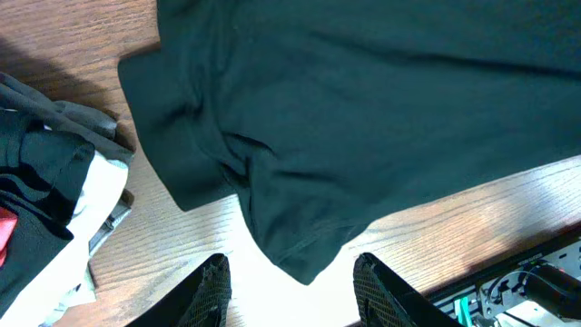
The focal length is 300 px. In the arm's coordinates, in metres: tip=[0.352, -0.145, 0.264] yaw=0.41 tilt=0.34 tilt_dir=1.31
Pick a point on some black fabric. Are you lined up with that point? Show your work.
Black fabric: at (45, 155)
Going straight down, the gripper lands at: (244, 153)
Gap right in the image ≈ -0.166 m
Gap up in the image ≈ 0.009 m
Image right, in the arm's axes = (cos(yaw), sin(yaw)) = (cos(0.41), sin(0.41)) = (0.917, 0.399)
Image up, in the arm's axes = (-sin(yaw), cos(yaw)) = (-0.399, 0.917)
Move = gap right × image right + gap up × image up = -0.166 × (0.917, 0.399) + 0.009 × (-0.399, 0.917) = (-0.156, -0.058) m
New position = tip + move = (0.352, -0.145) + (-0.156, -0.058) = (0.196, -0.203) m
Length of the move = √((-0.156)² + (-0.058)²) = 0.166 m
Lined up (within 0.02 m)? 0.166 ≥ 0.02, so no
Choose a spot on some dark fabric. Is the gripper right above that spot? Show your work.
Dark fabric: at (359, 107)
Going straight down, the gripper lands at: (244, 153)
Gap right in the image ≈ 0.132 m
Gap up in the image ≈ 0.052 m
Image right, in the arm's axes = (cos(yaw), sin(yaw)) = (cos(0.41), sin(0.41)) = (0.917, 0.399)
Image up, in the arm's axes = (-sin(yaw), cos(yaw)) = (-0.399, 0.917)
Move = gap right × image right + gap up × image up = 0.132 × (0.917, 0.399) + 0.052 × (-0.399, 0.917) = (0.100, 0.100) m
New position = tip + move = (0.352, -0.145) + (0.100, 0.100) = (0.452, -0.045) m
Length of the move = √(0.100² + 0.100²) = 0.141 m
Lined up (within 0.02 m)? 0.141 ≥ 0.02, so no
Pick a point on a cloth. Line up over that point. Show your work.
Cloth: at (69, 117)
Going straight down, the gripper lands at: (244, 153)
Gap right in the image ≈ -0.172 m
Gap up in the image ≈ 0.039 m
Image right, in the arm's axes = (cos(yaw), sin(yaw)) = (cos(0.41), sin(0.41)) = (0.917, 0.399)
Image up, in the arm's axes = (-sin(yaw), cos(yaw)) = (-0.399, 0.917)
Move = gap right × image right + gap up × image up = -0.172 × (0.917, 0.399) + 0.039 × (-0.399, 0.917) = (-0.173, -0.033) m
New position = tip + move = (0.352, -0.145) + (-0.173, -0.033) = (0.179, -0.178) m
Length of the move = √((-0.173)² + (-0.033)²) = 0.176 m
Already lined up (within 0.02 m)? 0.176 ≥ 0.02, so no
